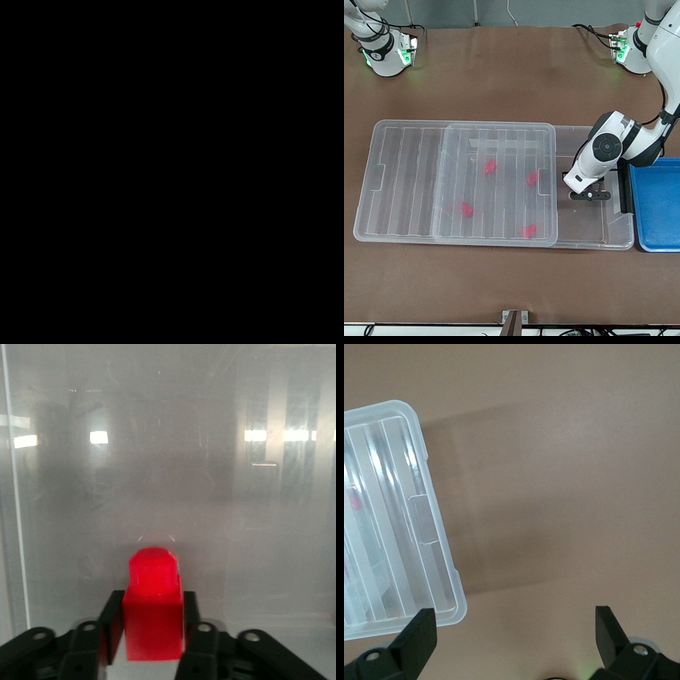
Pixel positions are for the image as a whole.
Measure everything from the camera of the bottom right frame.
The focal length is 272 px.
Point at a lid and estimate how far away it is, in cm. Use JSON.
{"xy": [386, 525], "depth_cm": 54.8}
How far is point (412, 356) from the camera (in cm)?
57.3
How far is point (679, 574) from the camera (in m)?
0.63
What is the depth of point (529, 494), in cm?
61.6
